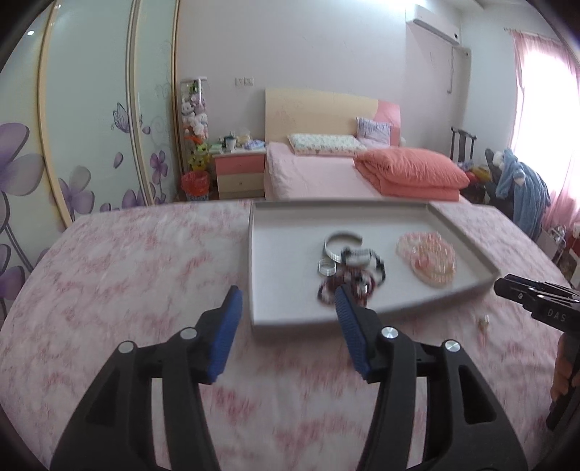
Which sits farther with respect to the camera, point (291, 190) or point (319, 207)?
point (291, 190)

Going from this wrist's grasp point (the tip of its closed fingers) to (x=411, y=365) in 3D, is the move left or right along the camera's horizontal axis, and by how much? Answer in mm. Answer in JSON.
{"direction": "right", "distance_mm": 40}

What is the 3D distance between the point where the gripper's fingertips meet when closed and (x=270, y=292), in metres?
0.098

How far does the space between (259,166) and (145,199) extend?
0.987 meters

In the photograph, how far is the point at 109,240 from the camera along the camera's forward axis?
0.282 metres

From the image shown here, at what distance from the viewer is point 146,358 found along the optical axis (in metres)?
0.062

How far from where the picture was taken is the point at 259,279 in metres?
0.238

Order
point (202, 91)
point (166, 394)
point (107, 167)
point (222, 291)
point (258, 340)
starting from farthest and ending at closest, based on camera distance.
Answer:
point (202, 91), point (107, 167), point (222, 291), point (258, 340), point (166, 394)

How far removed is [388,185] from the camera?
1163 millimetres

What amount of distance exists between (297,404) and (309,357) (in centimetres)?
4.4

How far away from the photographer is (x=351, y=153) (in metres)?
1.725

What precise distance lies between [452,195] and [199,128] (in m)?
2.075

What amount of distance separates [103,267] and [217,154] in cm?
174.2

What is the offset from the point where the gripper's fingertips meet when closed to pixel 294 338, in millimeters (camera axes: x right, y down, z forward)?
(5, 51, 43)

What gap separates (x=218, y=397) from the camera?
13.1 cm

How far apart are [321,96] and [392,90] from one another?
2.852 ft

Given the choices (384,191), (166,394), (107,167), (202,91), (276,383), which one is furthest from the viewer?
(202,91)

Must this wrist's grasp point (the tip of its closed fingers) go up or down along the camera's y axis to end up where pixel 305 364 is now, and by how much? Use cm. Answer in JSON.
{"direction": "down", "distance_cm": 7.0}

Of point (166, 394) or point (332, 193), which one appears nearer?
point (166, 394)

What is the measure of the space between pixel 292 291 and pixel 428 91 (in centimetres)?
298.9

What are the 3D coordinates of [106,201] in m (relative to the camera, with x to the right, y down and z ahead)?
(-0.944, -0.180, 0.849)

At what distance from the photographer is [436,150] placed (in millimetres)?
2342

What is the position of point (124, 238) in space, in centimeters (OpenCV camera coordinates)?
(-26.3, 0.4, 28.6)

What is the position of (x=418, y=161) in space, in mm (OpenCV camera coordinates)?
(775, -451, 1122)

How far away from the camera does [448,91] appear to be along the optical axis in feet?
6.138

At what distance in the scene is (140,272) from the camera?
0.232 metres

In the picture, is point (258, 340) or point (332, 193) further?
point (332, 193)
